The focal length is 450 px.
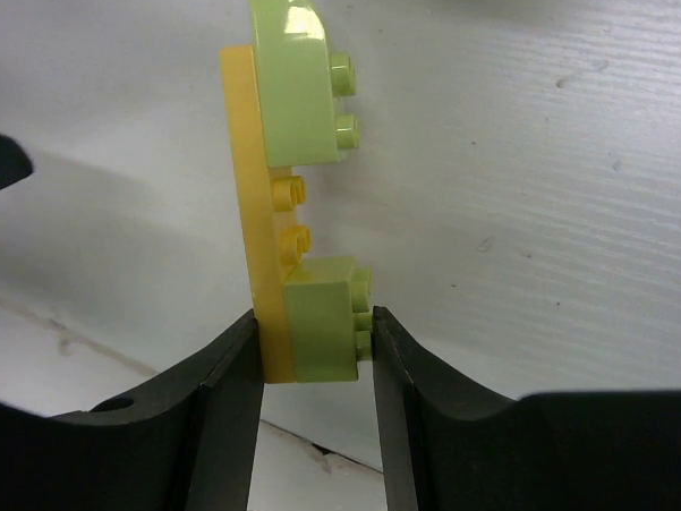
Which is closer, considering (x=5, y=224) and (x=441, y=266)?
(x=441, y=266)

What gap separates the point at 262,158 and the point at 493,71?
92 millimetres

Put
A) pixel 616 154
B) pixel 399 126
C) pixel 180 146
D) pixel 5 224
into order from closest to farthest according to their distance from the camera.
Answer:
pixel 616 154 → pixel 399 126 → pixel 180 146 → pixel 5 224

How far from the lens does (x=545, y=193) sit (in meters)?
0.159

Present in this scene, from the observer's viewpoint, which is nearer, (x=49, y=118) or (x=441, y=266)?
(x=441, y=266)

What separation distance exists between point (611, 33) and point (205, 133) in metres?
0.162

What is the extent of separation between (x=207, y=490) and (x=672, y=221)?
15.9 centimetres

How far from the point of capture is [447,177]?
17.1 cm

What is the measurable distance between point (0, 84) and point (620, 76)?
0.989ft

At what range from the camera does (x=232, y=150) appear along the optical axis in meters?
0.121

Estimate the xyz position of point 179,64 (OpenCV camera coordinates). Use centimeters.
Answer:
(-7.4, -8.7, 20.3)

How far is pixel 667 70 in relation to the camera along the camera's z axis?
14.0cm

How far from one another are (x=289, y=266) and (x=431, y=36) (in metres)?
0.100

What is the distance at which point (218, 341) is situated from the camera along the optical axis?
0.111 m

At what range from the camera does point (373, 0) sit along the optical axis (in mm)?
167

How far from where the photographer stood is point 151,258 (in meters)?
0.231

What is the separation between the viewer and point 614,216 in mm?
153

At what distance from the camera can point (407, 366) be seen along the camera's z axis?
0.093 metres

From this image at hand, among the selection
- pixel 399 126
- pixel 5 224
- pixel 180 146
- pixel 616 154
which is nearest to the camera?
pixel 616 154

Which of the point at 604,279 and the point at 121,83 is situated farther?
the point at 121,83

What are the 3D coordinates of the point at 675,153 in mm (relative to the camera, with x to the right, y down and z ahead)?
(108, -33, 143)

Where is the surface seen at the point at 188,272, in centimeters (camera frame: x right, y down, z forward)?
(-7.6, 0.9, 22.4)
